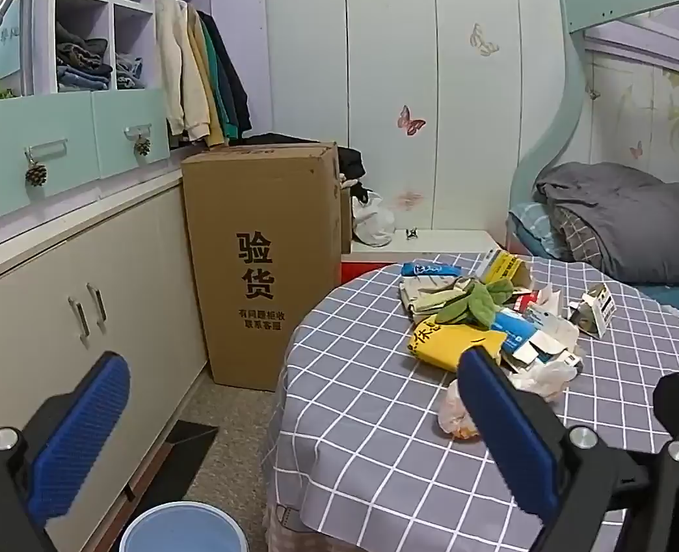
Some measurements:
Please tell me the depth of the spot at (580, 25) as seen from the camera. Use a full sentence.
From the lens, the spot at (580, 25) is about 124.4cm away.

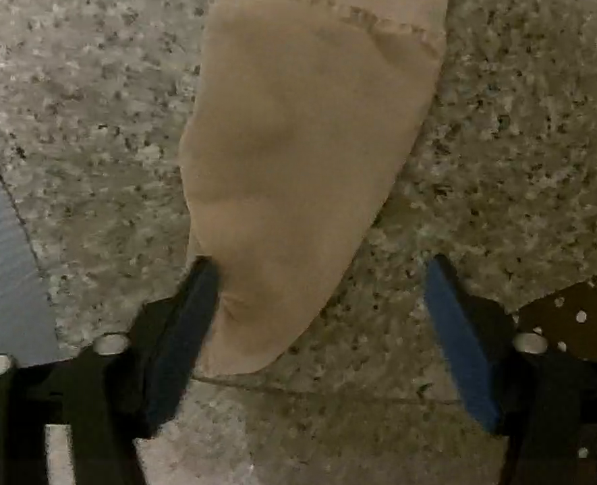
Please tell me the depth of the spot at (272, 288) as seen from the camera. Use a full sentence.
From the lens, the spot at (272, 288) is about 14.6cm away.

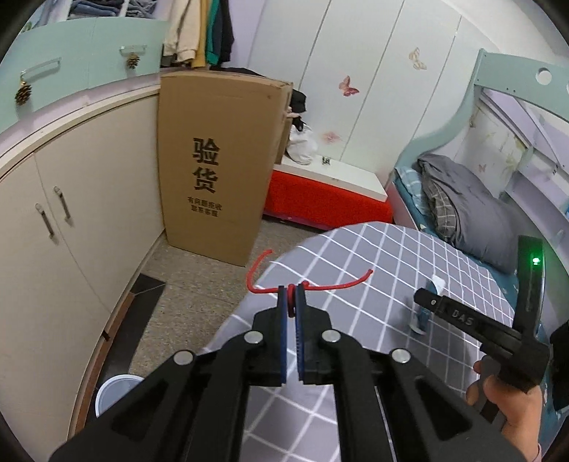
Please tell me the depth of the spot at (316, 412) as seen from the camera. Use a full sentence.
From the lens, the spot at (316, 412) is about 12.8cm away.

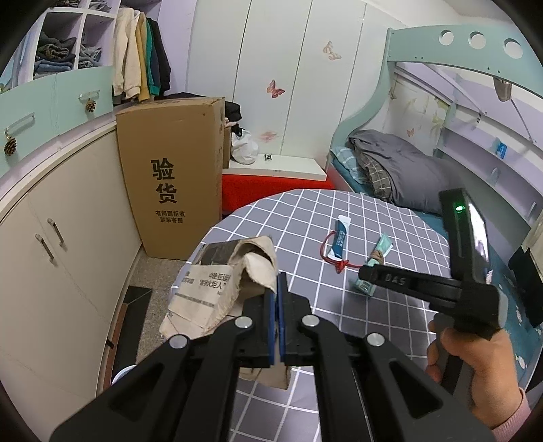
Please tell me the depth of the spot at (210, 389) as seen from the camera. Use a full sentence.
From the lens, the spot at (210, 389) is about 4.4cm away.

